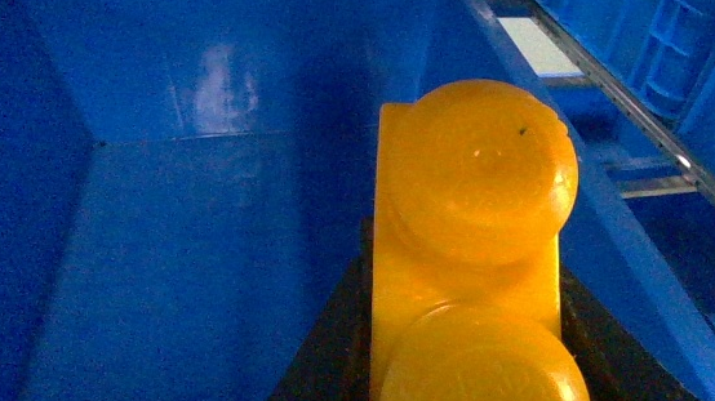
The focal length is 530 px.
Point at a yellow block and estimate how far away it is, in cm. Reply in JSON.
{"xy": [475, 378], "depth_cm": 6.5}
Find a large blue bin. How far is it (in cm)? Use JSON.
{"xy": [649, 19], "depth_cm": 63.3}
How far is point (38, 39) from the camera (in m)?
0.402
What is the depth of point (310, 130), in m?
0.520
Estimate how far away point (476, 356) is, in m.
0.066
